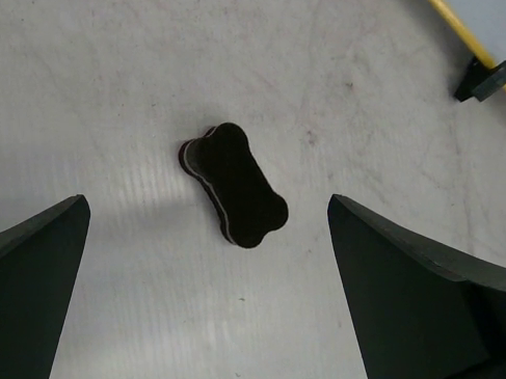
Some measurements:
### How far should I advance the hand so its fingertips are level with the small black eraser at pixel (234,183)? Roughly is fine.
0.05 metres

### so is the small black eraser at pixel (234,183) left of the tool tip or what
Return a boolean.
false

